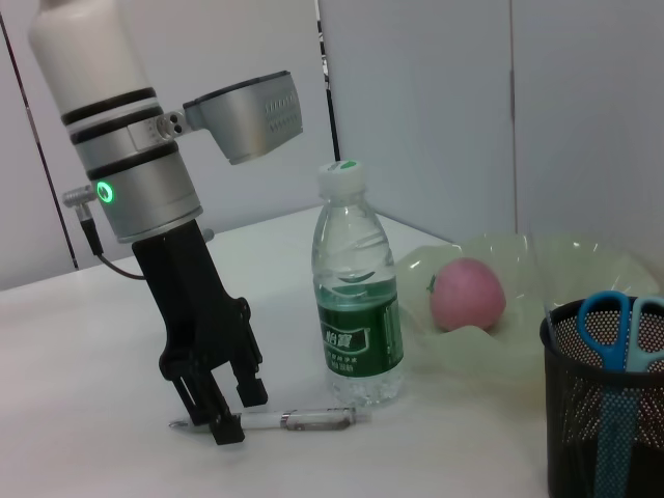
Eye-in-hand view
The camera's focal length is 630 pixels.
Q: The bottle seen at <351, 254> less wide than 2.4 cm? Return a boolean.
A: False
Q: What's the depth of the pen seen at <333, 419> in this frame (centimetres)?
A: 44.8 cm.
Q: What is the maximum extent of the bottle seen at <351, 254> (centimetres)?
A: 18.4 cm.
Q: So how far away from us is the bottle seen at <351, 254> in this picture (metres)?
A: 0.437 m.
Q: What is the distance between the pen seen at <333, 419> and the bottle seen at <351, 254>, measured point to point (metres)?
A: 0.119 m.
